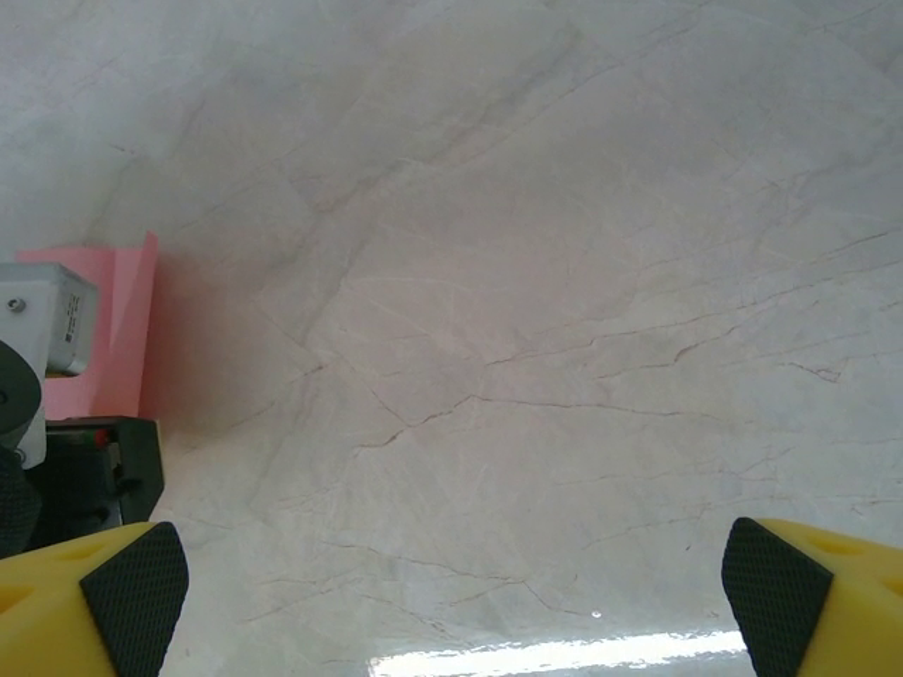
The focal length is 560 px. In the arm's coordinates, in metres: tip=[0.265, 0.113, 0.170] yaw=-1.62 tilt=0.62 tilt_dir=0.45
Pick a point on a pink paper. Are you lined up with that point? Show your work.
Pink paper: pixel (107, 388)
Where the gripper would land, going straight down: (572, 446)
Offset right in the picture ≈ -0.239 m
Offset up in the picture ≈ 0.028 m
Picture right, in the arm's axes = (cos(yaw), sin(yaw)) = (cos(-1.62), sin(-1.62)) = (-0.049, -0.999)
Picture up, in the arm's axes = (-sin(yaw), cos(yaw)) = (0.999, -0.049)
Move = offset right · picture right + offset up · picture up = -0.239 · (-0.049, -0.999) + 0.028 · (0.999, -0.049) = (0.040, 0.237) m
Goal = tip + move = (0.265, 0.113) + (0.040, 0.237) = (0.305, 0.350) m
Distance to move = √(0.040² + 0.237²) = 0.240 m
Lined up (within 0.02 m)? 0.240 ≥ 0.02, so no
